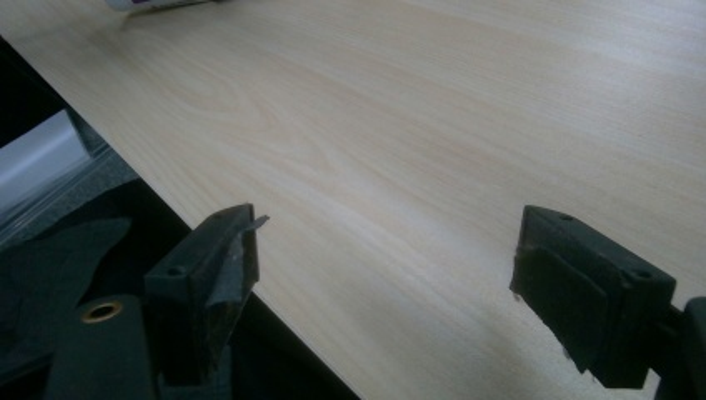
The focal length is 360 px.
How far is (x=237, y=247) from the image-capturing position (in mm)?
85

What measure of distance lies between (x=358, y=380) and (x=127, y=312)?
8.6cm

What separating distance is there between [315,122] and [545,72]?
0.390ft

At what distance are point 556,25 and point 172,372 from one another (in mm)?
232

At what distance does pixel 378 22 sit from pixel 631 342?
0.218 meters

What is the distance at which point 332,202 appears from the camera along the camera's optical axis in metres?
0.164

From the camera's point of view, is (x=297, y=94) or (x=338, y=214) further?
(x=297, y=94)

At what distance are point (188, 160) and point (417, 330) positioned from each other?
14.7 centimetres

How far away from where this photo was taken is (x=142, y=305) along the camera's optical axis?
63mm

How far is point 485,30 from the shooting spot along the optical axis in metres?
0.206

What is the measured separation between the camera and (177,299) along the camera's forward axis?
0.063m

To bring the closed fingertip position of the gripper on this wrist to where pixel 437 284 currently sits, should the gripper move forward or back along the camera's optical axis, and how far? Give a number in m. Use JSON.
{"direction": "forward", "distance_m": 0.023}

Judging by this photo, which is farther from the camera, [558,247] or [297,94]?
[297,94]

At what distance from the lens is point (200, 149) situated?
0.655 feet

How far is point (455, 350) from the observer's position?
12.2 cm

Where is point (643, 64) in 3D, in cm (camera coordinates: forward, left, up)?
(17.0, -13.8, 6.4)

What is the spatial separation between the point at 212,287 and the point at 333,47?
0.191 m

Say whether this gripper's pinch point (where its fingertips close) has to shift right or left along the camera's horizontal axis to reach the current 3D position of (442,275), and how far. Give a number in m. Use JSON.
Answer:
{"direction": "right", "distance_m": 0.025}

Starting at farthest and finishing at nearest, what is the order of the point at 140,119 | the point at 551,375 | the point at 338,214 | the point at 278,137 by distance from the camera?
the point at 140,119 → the point at 278,137 → the point at 338,214 → the point at 551,375

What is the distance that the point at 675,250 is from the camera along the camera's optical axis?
0.409ft

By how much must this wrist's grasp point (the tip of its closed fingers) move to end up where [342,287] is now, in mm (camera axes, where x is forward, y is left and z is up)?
(29, 13, -28)

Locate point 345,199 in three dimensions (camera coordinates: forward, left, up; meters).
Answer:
(0.163, 0.003, 0.000)

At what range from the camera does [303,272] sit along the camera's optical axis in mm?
148

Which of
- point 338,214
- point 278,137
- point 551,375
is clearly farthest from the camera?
point 278,137

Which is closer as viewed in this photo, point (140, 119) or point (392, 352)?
point (392, 352)

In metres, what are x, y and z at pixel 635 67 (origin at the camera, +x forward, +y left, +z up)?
(0.170, -0.134, 0.063)

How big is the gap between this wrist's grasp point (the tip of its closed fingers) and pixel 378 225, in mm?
41
